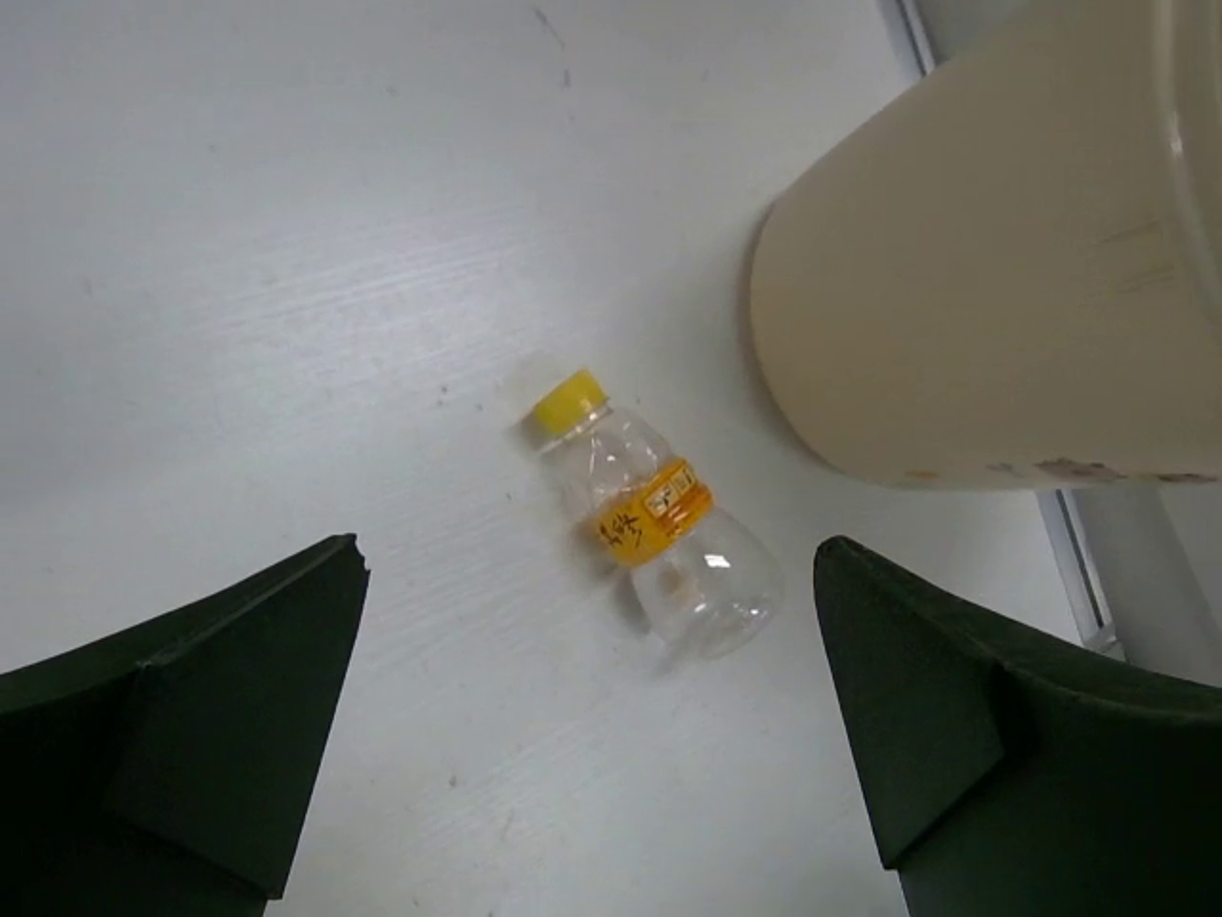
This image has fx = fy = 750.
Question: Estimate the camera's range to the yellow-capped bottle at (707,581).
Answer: ~34.3 centimeters

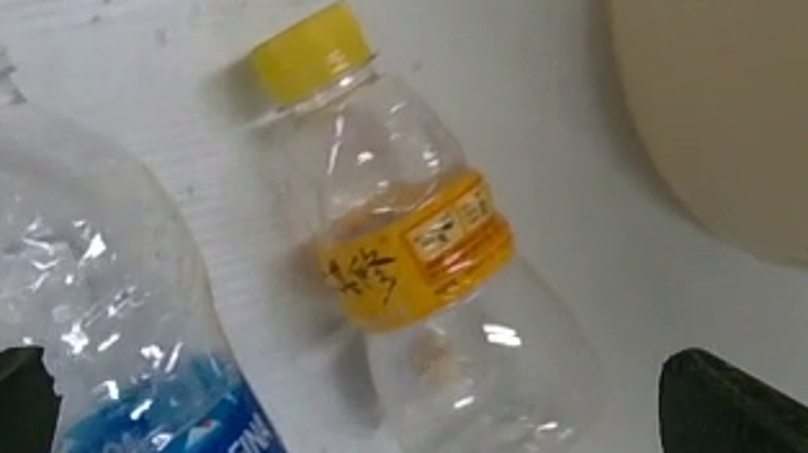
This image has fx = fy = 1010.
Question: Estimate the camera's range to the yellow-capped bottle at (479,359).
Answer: ~29.5 centimeters

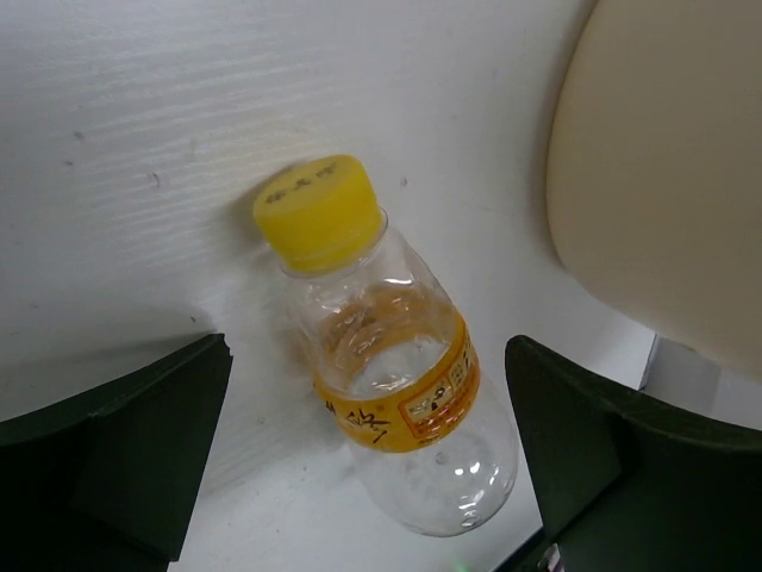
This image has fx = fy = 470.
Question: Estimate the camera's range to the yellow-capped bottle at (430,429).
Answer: ~14.4 centimeters

